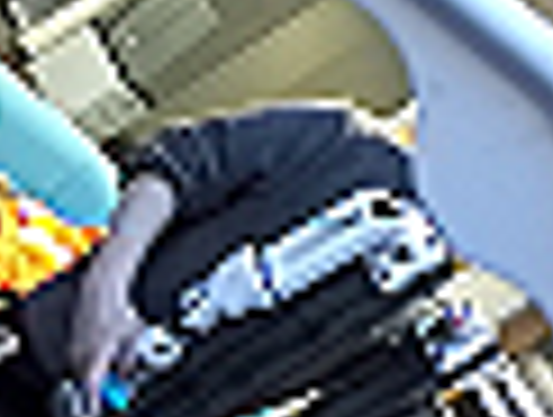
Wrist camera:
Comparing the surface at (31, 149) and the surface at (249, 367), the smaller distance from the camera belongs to the surface at (249, 367).
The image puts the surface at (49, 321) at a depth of 118.5 centimeters.
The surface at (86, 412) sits 106.1 centimeters from the camera.
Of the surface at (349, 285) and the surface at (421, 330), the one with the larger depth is the surface at (421, 330).
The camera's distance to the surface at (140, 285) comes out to 102.0 centimeters.
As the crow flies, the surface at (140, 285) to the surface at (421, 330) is 38.0 centimeters.
